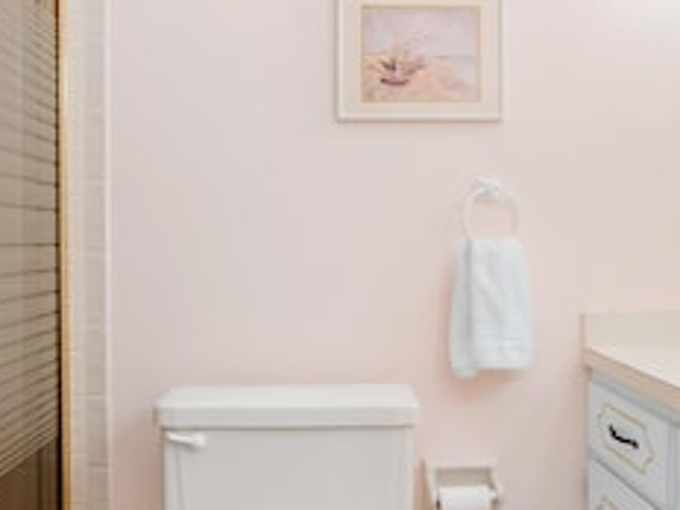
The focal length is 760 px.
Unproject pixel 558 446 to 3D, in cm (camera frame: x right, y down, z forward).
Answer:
(50, 43, 171)

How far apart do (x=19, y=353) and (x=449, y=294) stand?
882 mm

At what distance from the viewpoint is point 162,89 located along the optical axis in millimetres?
1653

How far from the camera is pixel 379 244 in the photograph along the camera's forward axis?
1.67 metres

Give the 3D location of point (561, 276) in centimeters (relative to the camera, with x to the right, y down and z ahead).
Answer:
(50, 5, 170)

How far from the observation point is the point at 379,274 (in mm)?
1677

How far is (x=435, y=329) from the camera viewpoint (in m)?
1.68

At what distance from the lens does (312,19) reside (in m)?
1.65

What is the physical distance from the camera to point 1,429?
1346 millimetres

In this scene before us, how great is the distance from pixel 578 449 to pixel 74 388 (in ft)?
3.69

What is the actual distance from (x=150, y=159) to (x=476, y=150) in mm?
717

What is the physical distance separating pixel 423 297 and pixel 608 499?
1.86ft

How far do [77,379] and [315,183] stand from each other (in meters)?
0.67

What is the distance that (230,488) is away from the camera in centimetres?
146

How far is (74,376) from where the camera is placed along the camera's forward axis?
1.65 m

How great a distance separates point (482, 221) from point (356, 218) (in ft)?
0.93

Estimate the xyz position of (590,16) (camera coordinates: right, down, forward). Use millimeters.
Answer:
(569, -541, 1682)

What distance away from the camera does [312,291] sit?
1.68 m
